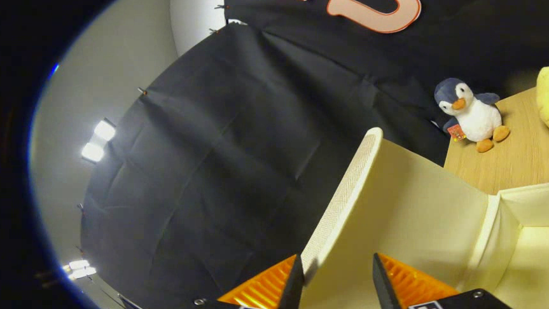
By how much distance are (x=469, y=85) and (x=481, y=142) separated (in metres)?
0.35

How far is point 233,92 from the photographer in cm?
90.9

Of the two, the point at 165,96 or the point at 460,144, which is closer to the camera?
the point at 460,144

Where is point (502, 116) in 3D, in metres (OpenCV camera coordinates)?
(0.594, -0.150, 0.299)

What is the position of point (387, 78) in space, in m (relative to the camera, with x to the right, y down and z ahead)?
(0.458, -0.393, 0.751)

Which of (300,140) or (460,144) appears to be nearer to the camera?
(460,144)

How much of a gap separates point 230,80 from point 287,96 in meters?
0.30

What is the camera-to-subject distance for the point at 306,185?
80.5cm

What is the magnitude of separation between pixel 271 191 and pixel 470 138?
2.321ft

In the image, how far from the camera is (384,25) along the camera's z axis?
1.716 ft

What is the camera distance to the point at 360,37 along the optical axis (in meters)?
0.65

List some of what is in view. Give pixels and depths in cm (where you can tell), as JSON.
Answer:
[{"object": "wooden table", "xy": [530, 157]}, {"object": "black cloth wall", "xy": [226, 157], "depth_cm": 83.6}, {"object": "pale room wall", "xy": [104, 61]}, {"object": "plush penguin", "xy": [469, 114], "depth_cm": 32.4}]

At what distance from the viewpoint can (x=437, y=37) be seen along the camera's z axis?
1.362 ft

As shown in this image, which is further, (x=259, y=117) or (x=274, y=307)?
(x=259, y=117)

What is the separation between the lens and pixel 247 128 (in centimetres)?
87.1

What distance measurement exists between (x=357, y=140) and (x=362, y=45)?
47.6 cm

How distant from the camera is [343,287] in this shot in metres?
0.13

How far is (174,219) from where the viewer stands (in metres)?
0.78
